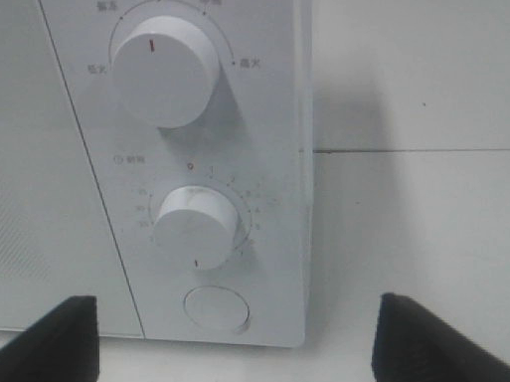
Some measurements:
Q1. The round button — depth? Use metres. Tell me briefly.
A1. Somewhere near 0.274 m.

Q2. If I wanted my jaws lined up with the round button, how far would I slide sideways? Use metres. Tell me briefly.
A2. 0.007 m to the left to line up with the round button.

